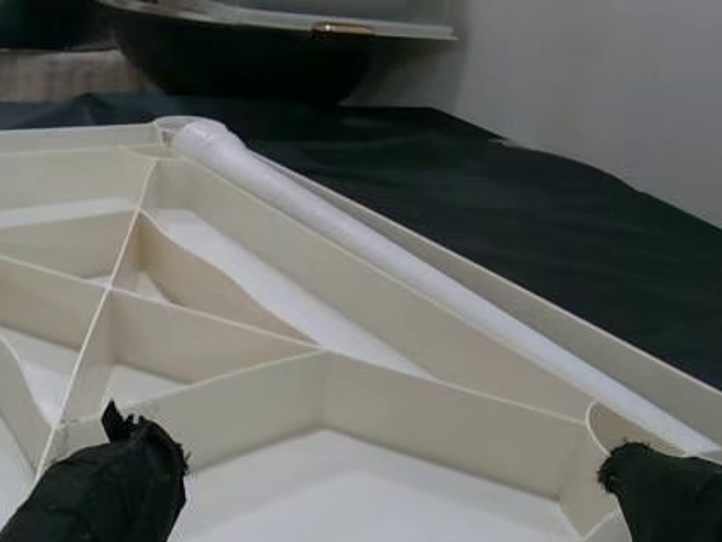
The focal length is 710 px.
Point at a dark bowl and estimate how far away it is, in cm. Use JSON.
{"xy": [151, 40], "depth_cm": 77.8}
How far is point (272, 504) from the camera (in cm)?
22.5
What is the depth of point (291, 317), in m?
0.33
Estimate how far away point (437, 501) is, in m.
0.23
